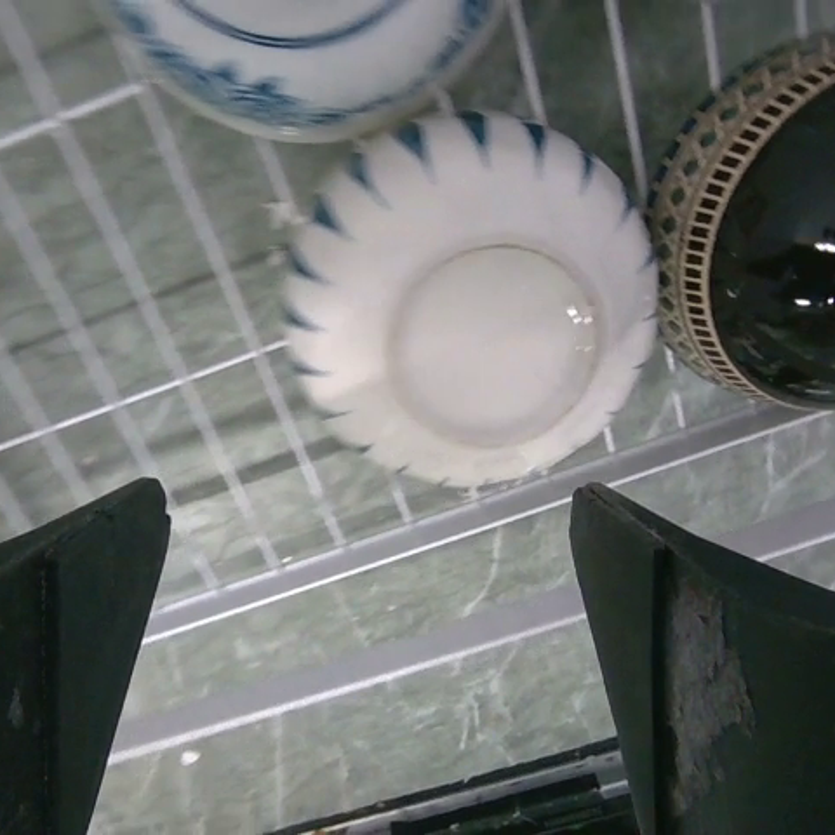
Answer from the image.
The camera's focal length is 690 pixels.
**Any idea how wide the plain white bowl @ (472, 282) is?**
0.100 metres.

**So how far is the plain white bowl @ (472, 282) from the blue patterned bowl @ (301, 70)?**
0.063 metres.

